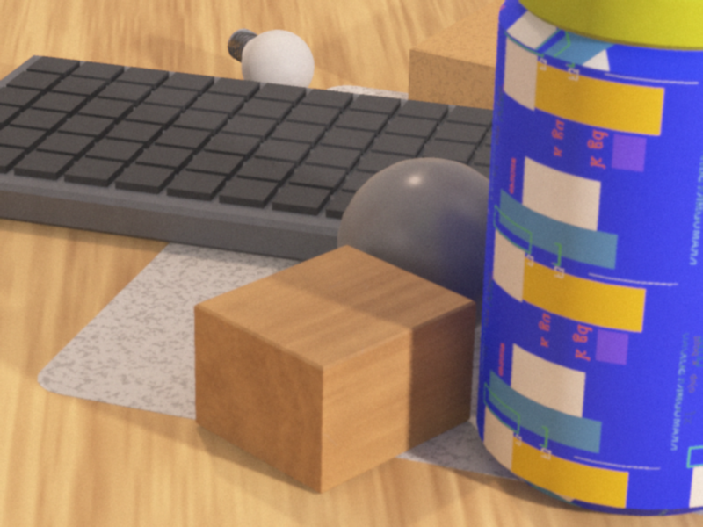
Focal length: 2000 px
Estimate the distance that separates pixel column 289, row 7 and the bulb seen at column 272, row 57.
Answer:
5.4 inches
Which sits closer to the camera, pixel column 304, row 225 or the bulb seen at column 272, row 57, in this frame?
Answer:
pixel column 304, row 225
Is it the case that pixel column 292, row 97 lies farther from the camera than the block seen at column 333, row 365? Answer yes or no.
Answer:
yes
